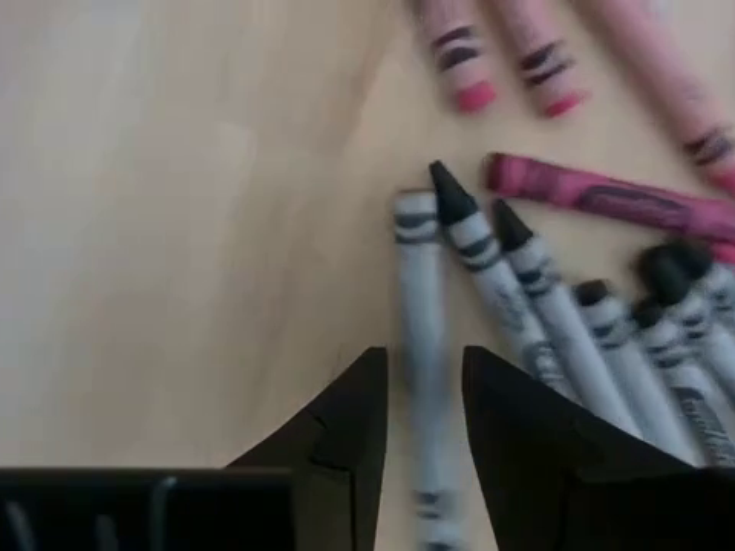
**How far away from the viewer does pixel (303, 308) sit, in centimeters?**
10.4 centimeters

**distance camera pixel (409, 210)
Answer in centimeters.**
10.4 centimeters

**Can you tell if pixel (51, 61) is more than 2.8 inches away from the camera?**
yes

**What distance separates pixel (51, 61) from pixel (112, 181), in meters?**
0.024 meters

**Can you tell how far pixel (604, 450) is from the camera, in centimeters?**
6.1 centimeters

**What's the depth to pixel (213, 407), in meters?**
0.104 meters

